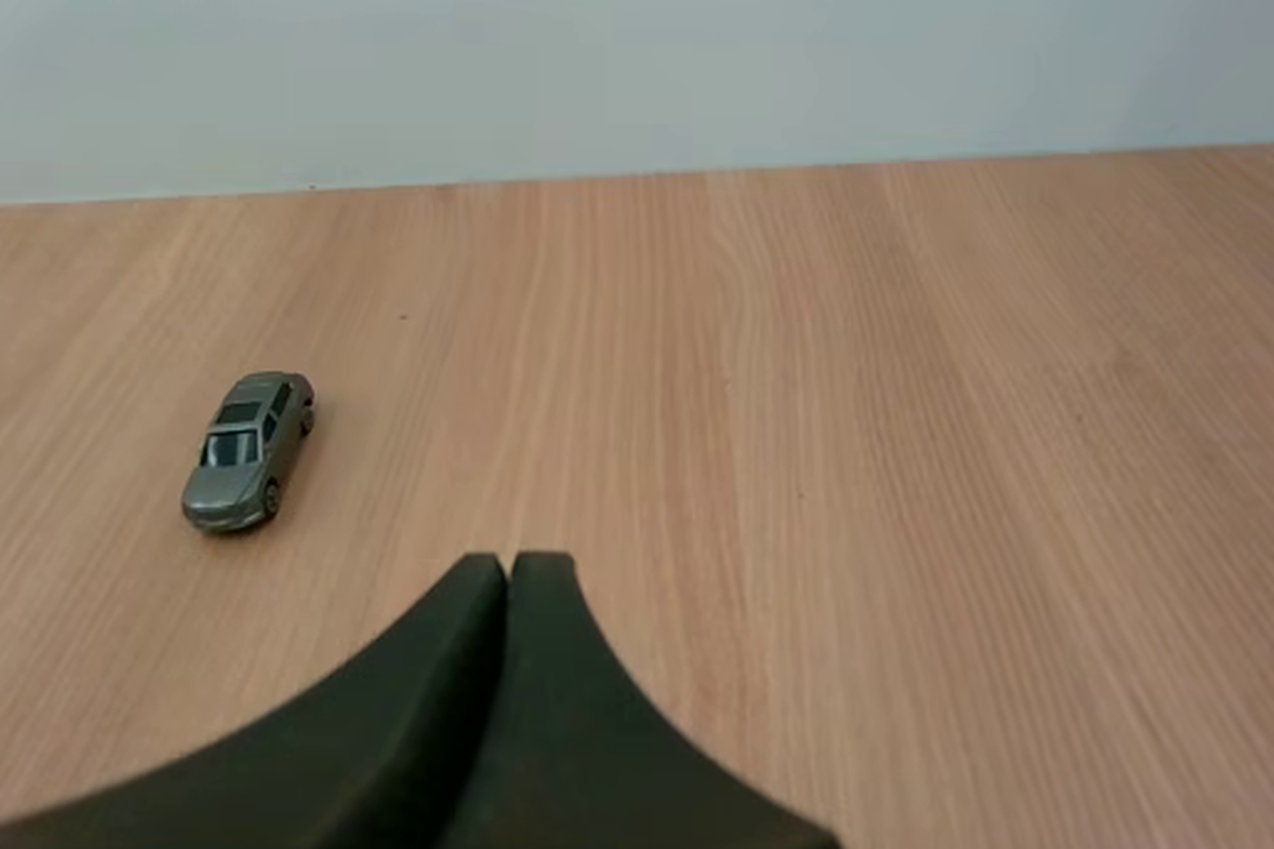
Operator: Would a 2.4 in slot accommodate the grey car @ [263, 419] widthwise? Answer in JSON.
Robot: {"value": true}
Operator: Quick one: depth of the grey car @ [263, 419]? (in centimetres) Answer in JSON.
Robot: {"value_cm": 31.1}
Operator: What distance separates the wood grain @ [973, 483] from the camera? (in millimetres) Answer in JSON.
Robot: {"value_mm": 295}
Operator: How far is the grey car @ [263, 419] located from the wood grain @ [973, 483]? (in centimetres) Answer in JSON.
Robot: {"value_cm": 22.6}
